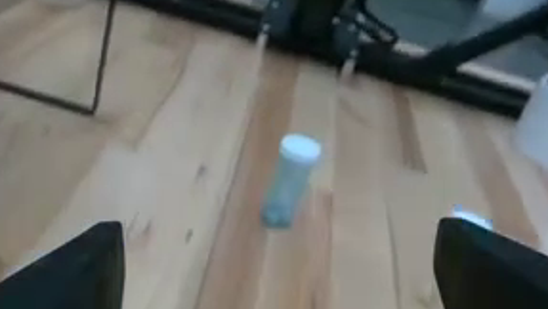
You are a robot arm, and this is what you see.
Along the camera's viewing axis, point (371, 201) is 0.506 m out.
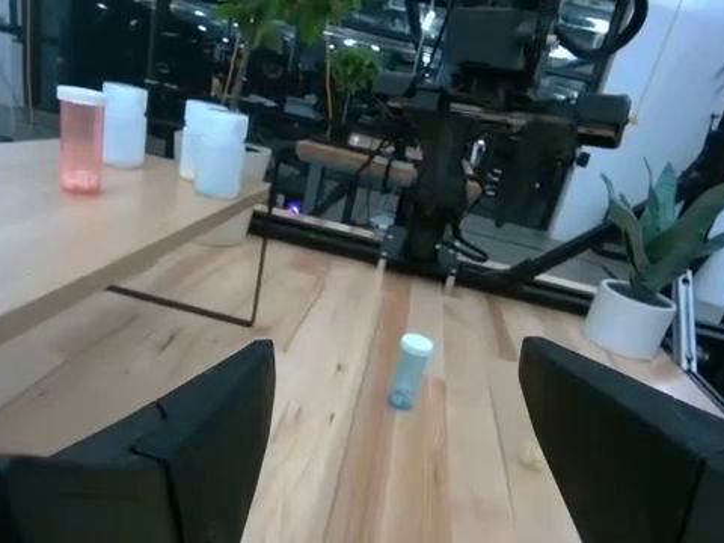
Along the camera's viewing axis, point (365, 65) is 2.460 m out.
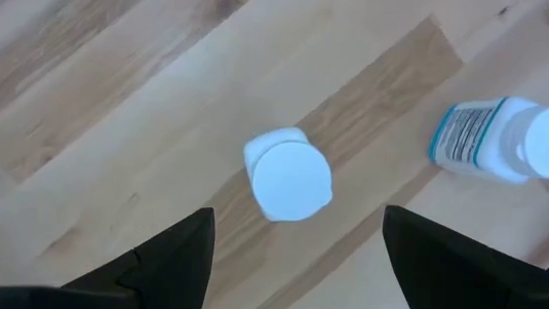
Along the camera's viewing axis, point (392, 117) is 0.257 m out.
